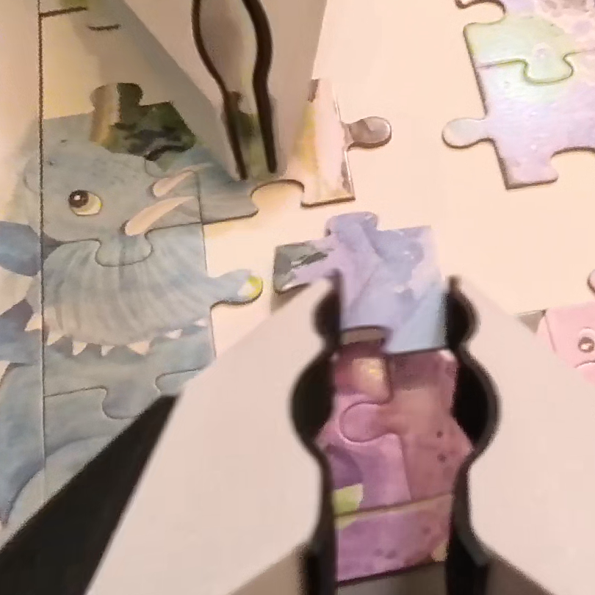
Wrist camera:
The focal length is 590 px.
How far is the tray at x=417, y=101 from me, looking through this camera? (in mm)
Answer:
193 mm
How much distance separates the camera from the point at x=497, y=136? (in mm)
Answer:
183 mm
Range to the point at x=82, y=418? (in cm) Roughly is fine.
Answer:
17 cm
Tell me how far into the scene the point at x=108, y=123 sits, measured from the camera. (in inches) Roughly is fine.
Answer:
8 in
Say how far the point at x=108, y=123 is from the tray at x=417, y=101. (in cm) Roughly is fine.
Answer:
10 cm
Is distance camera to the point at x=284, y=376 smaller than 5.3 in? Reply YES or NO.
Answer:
YES
